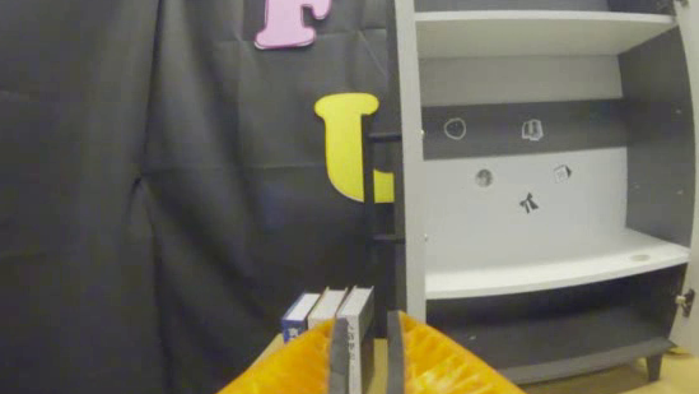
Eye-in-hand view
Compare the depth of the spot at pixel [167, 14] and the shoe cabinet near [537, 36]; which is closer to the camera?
The shoe cabinet near [537, 36].
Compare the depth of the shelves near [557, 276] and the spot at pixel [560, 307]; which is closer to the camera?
The shelves near [557, 276].
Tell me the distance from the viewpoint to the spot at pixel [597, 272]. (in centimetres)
Somewhere near 56.2 centimetres.
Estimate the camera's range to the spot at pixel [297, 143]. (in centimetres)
About 107.7 centimetres from the camera.
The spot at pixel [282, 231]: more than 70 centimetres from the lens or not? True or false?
True
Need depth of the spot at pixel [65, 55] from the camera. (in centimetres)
That's 75.6 centimetres.
